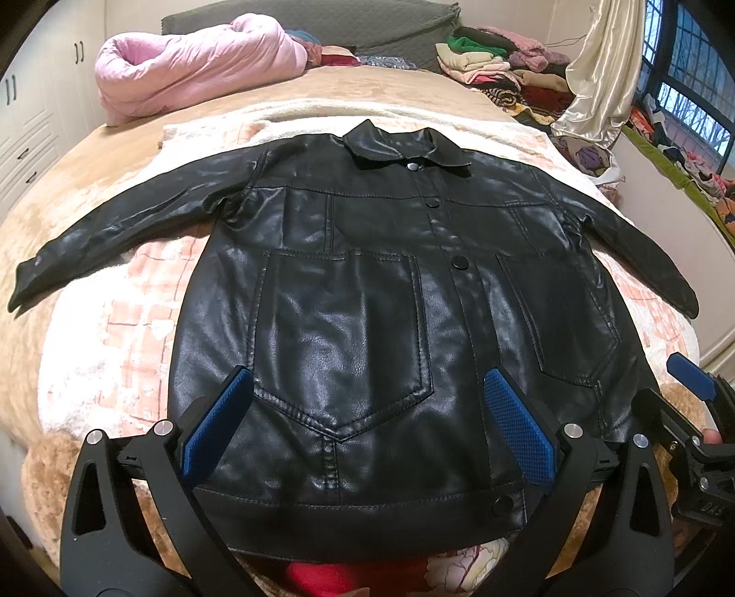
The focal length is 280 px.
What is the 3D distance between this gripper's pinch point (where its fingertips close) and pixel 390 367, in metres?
0.062

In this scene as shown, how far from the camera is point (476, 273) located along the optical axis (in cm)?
24.6

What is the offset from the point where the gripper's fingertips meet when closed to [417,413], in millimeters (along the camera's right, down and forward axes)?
(34, 45, 42)

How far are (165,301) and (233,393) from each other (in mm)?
168

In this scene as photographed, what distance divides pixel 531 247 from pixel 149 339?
407 millimetres

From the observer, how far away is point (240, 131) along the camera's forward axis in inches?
16.33

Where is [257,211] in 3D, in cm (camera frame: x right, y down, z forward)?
(-11.6, -8.7, 27.8)

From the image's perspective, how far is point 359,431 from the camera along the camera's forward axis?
16.1 centimetres

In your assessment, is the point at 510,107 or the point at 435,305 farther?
the point at 510,107

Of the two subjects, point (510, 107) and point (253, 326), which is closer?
point (253, 326)

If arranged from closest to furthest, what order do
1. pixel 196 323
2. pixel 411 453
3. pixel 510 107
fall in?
pixel 411 453
pixel 196 323
pixel 510 107

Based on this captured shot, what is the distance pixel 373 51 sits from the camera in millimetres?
1415

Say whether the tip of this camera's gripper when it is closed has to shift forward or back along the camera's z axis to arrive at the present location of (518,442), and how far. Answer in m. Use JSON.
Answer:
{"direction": "back", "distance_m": 0.055}

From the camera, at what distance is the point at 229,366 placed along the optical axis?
171 millimetres

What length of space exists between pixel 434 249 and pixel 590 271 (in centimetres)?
21.4

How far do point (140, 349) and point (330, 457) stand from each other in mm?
175

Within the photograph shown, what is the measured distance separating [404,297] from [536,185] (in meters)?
0.343

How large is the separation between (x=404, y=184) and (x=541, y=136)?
66.7cm

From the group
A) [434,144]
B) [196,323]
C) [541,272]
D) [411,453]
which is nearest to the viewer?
[411,453]

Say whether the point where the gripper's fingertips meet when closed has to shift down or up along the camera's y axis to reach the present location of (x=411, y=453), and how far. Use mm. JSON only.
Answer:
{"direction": "down", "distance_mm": 67}

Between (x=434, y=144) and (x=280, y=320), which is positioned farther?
(x=434, y=144)

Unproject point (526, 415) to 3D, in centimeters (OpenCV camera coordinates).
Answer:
(5.1, 4.0, 7.4)

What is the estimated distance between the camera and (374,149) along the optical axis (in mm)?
381

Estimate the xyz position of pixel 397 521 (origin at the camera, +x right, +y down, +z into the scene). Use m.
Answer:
(0.019, 0.140, 0.130)

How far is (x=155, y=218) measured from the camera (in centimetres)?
24.1

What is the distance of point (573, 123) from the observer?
121.6 centimetres

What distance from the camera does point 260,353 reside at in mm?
180
